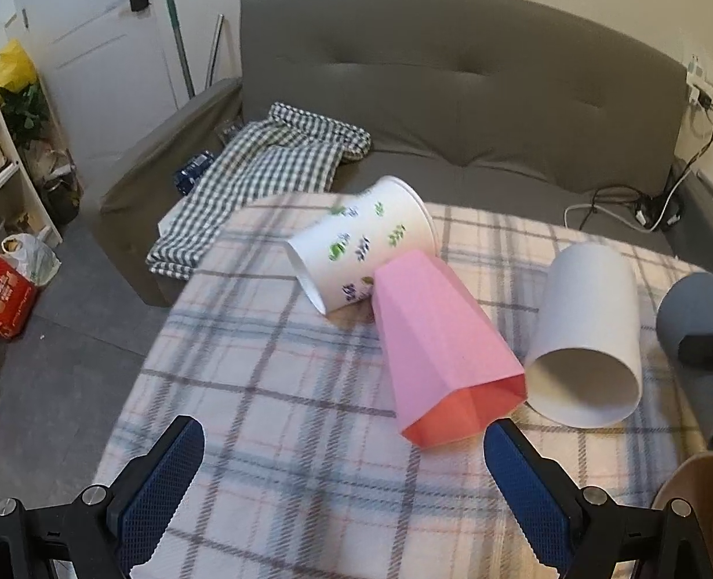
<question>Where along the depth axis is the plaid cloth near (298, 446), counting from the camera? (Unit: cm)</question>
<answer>About 17.2 centimeters</answer>
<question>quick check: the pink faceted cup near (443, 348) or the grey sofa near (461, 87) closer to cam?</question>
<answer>The pink faceted cup</answer>
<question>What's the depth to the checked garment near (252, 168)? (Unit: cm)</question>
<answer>About 66.8 centimeters</answer>
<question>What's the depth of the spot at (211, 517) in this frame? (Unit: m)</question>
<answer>About 0.142 meters</answer>
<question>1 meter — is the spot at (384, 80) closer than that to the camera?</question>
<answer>Yes</answer>
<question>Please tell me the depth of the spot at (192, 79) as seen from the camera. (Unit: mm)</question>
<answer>About 871 millimeters</answer>
